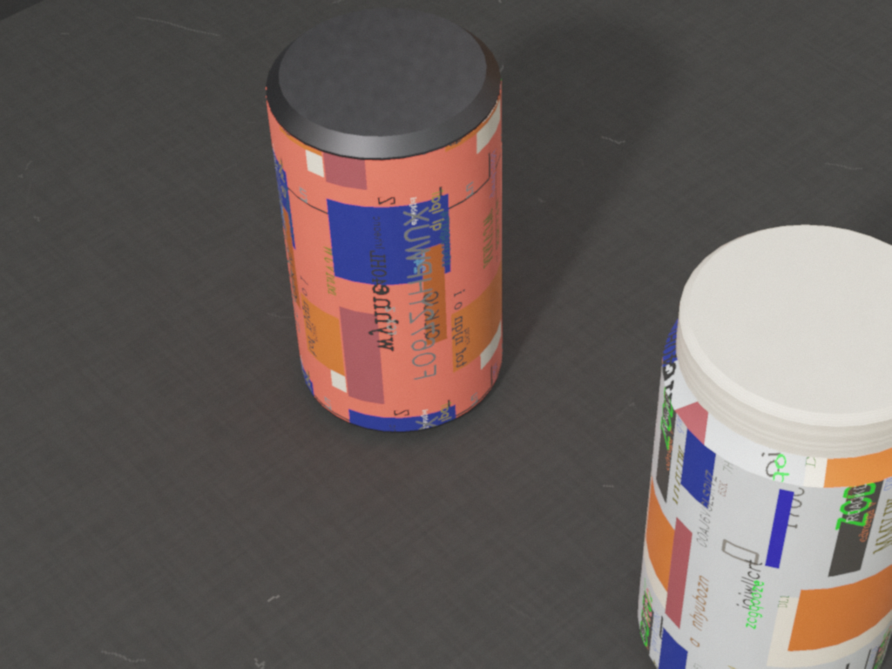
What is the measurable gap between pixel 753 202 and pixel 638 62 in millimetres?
91

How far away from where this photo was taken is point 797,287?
394 mm

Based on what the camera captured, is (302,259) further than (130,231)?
No

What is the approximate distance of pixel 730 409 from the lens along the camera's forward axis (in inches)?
14.86

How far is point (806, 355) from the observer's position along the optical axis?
0.379m

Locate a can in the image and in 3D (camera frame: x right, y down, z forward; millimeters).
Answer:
(392,214), at (-15, -33, 463)

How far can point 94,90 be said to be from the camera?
0.662m

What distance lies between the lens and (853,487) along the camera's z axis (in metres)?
0.378

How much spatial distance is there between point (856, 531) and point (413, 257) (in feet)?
0.495

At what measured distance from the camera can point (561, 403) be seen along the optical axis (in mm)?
543

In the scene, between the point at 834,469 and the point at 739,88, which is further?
the point at 739,88

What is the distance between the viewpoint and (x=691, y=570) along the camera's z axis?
0.422m

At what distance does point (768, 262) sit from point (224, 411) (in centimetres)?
21.2

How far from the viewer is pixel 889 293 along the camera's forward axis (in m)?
0.392

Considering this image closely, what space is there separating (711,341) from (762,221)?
0.744ft

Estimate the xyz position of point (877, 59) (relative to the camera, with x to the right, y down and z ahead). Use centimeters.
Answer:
(17.0, -10.8, 66.2)

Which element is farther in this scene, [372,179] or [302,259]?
[302,259]

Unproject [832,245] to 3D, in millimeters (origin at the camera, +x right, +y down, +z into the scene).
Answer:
(93, -21, 403)
